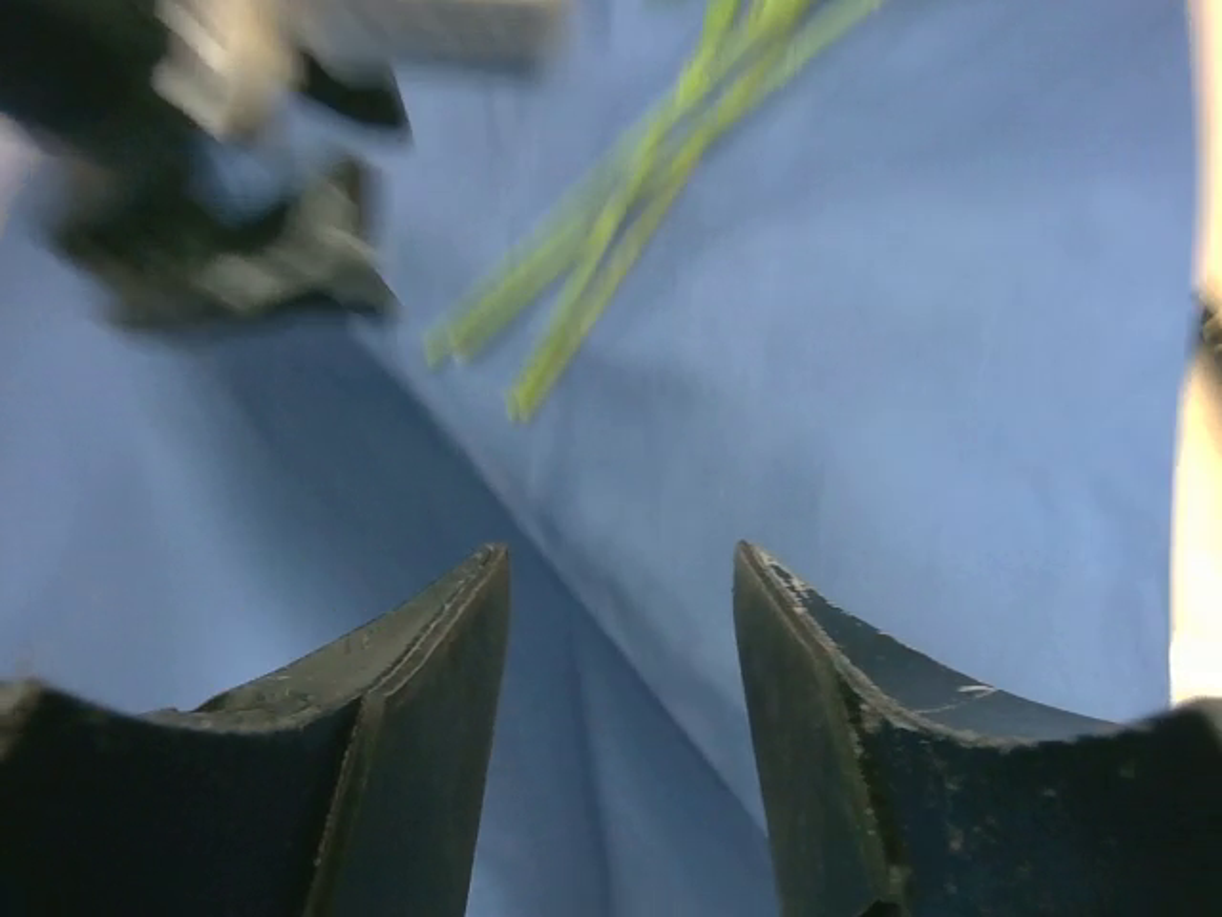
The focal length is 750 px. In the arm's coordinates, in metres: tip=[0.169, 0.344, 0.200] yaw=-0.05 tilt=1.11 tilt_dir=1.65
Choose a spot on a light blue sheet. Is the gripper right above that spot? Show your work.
Light blue sheet: pixel (888, 358)
Where the gripper would land: (730, 603)
Error right in the image ≈ 0.074 m
Error up in the image ≈ 0.107 m
Image right, in the arm's axes = (cos(yaw), sin(yaw)) = (cos(-0.05), sin(-0.05)) = (0.999, -0.050)
Image up, in the arm's axes = (-sin(yaw), cos(yaw)) = (0.050, 0.999)
Move = error right × image right + error up × image up = 0.074 × (0.999, -0.050) + 0.107 × (0.050, 0.999) = (0.079, 0.103) m
Target = tip + move = (0.169, 0.344) + (0.079, 0.103) = (0.248, 0.447) m
Length of the move = √(0.079² + 0.103²) = 0.130 m
Lined up (within 0.02 m)? 0.130 ≥ 0.02, so no
